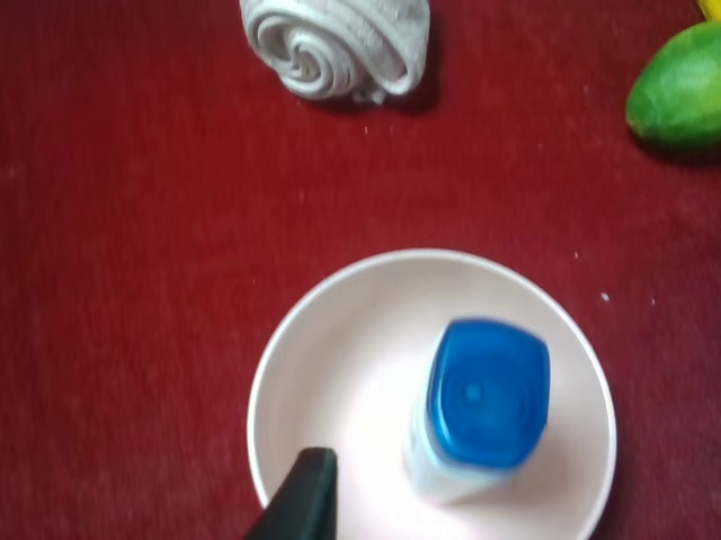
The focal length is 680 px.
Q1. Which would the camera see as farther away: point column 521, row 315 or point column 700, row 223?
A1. Point column 700, row 223.

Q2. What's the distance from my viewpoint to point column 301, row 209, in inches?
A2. Approximately 14.3 inches.

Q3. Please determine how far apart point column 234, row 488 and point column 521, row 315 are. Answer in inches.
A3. Approximately 6.1 inches.

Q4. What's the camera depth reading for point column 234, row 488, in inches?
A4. Approximately 12.6 inches.

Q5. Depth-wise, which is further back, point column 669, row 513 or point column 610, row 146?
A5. Point column 610, row 146.

